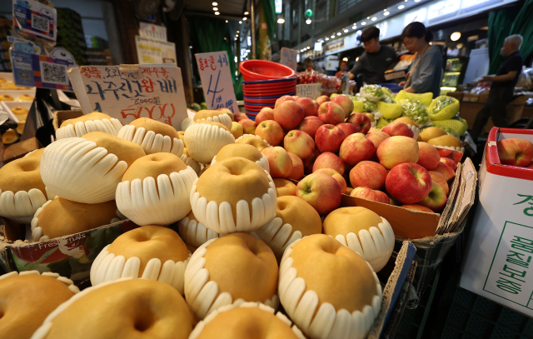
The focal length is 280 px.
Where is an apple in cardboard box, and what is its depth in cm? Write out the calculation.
Position in the image: (408, 182)
Opposite edges: (385, 181), (430, 184)
Size in pixels = sqrt((430 - 385)**2 + (184 - 181)**2) = 45 px
True size ~ 8.0 cm
Depth = focal length * true size / size in pixels = 280 * 8.0 / 45 = 49.8 cm
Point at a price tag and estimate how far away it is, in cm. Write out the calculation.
Position in the image: (132, 92)
Opposite edges: (72, 83), (184, 99)
Size in pixels = sqrt((184 - 72)**2 + (99 - 83)**2) = 113 px
True size ~ 26.5 cm
Depth = focal length * true size / size in pixels = 280 * 26.5 / 113 = 65.7 cm
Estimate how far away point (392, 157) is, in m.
0.532
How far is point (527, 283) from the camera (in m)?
0.430
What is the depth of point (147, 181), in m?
0.359
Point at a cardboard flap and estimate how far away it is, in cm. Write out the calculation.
Position in the image: (399, 217)
Opposite edges: (342, 198), (435, 230)
Size in pixels = sqrt((435 - 342)**2 + (230 - 198)**2) = 98 px
True size ~ 15.0 cm
Depth = focal length * true size / size in pixels = 280 * 15.0 / 98 = 42.9 cm
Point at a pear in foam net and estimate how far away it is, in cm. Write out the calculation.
Position in the image: (87, 166)
Opposite edges: (41, 176), (144, 153)
Size in pixels = sqrt((144 - 41)**2 + (176 - 153)**2) = 106 px
True size ~ 14.3 cm
Depth = focal length * true size / size in pixels = 280 * 14.3 / 106 = 37.8 cm
